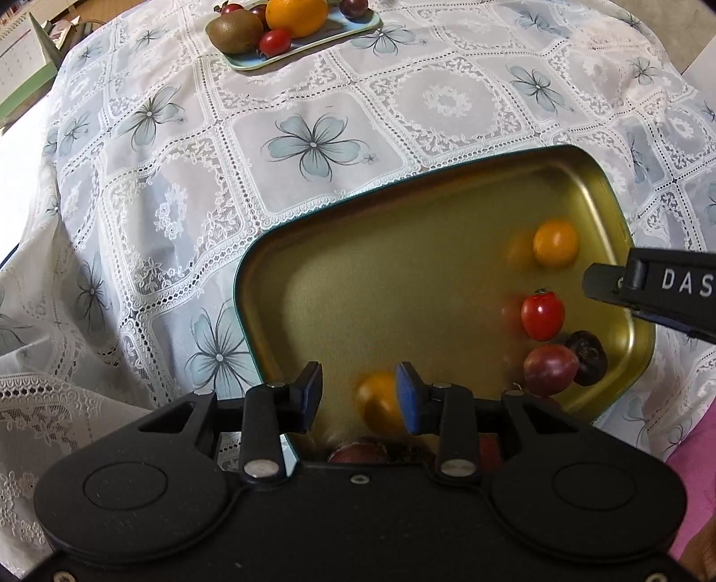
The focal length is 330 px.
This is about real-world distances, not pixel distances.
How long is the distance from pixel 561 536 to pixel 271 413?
0.074m

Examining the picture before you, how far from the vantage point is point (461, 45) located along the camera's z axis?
285 millimetres

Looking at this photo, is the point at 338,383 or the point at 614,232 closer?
the point at 338,383

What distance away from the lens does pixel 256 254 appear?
0.182m

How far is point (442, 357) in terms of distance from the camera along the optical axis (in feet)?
0.688

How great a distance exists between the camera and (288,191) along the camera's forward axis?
219 mm

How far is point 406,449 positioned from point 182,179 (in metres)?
0.253

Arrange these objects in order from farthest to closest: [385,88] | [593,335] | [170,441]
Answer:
[385,88] > [593,335] > [170,441]

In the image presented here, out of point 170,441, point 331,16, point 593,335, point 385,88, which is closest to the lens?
point 170,441

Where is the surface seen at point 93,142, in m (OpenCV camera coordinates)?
(-0.308, -0.172, 0.258)

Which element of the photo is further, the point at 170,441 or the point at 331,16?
the point at 331,16

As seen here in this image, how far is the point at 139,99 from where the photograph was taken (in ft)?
0.860

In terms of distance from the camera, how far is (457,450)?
0.067 m

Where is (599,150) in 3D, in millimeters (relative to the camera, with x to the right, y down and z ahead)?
(250, -150, 262)

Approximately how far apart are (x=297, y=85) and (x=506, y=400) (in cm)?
30.2

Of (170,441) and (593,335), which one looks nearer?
(170,441)

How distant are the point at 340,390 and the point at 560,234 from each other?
0.619 feet

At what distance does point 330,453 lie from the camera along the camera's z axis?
0.197m

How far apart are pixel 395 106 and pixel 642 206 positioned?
0.311 meters

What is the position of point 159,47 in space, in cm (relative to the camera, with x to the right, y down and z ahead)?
(-24.8, -29.9, 26.6)

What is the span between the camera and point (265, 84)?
0.875 ft

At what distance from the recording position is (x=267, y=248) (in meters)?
0.188
